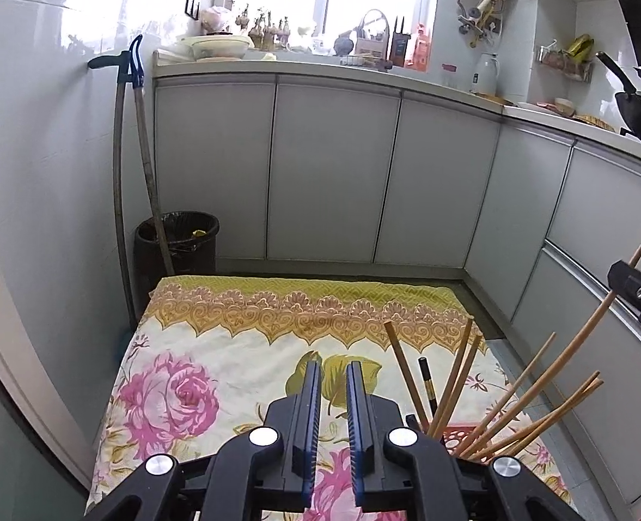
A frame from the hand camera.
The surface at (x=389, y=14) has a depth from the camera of 1.372 metres.
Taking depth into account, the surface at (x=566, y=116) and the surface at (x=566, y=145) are 0.636 metres apart.
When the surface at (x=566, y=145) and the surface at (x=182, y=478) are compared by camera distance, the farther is the surface at (x=566, y=145).
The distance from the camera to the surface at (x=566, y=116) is 1.111 metres.
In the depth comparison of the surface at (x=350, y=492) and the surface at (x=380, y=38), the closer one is the surface at (x=350, y=492).
